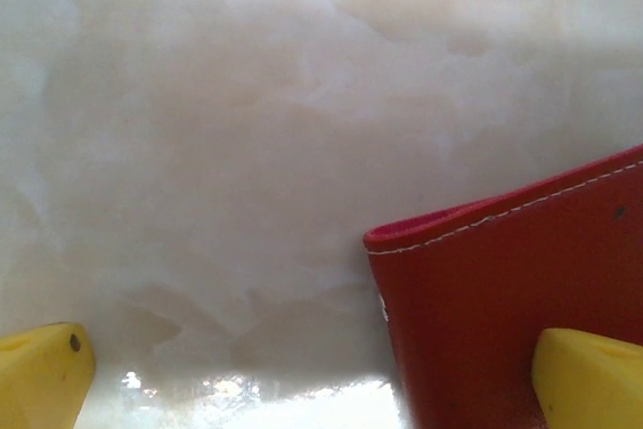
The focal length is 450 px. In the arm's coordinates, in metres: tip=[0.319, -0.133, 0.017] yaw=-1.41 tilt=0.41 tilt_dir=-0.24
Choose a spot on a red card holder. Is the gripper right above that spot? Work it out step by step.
Red card holder: at (577, 249)
Where the gripper would land: (306, 336)
Error right in the picture ≈ 0.053 m
Error up in the picture ≈ 0.022 m
Picture right, in the arm's axes = (cos(yaw), sin(yaw)) = (cos(-1.41), sin(-1.41)) = (0.160, -0.987)
Picture up, in the arm's axes = (-sin(yaw), cos(yaw)) = (0.987, 0.160)
Move = error right × picture right + error up × picture up = 0.053 × (0.160, -0.987) + 0.022 × (0.987, 0.160) = (0.030, -0.049) m
New position = tip + move = (0.319, -0.133) + (0.030, -0.049) = (0.349, -0.182) m
Distance to move = √(0.030² + (-0.049)²) = 0.057 m
Lined up (within 0.02 m)? 0.057 ≥ 0.02, so no
